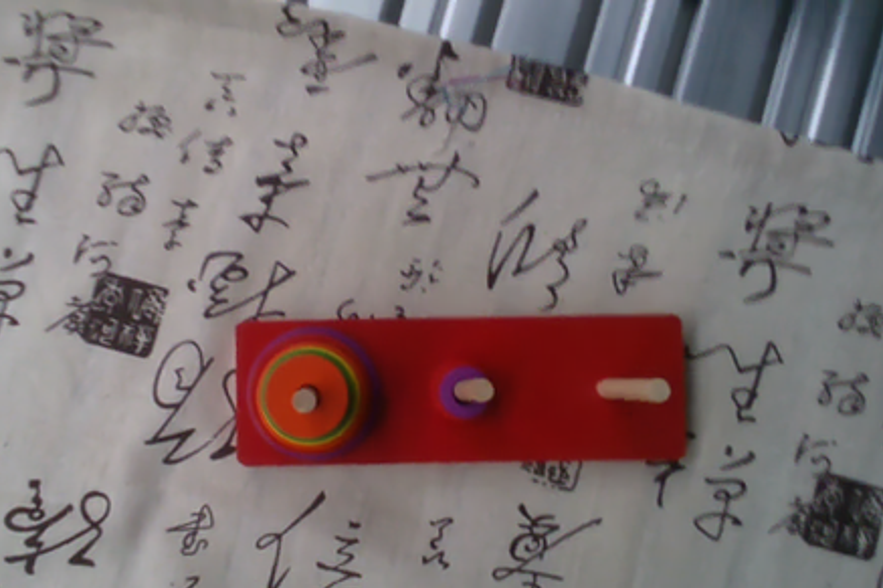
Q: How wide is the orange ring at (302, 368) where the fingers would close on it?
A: around 2.9 cm
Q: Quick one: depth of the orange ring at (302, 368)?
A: around 32.2 cm
